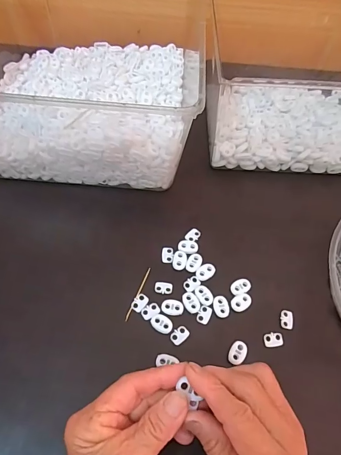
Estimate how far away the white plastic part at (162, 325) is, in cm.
33.6
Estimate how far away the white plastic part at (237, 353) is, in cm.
32.4
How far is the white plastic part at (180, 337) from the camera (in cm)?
33.2
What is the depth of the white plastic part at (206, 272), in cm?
36.6
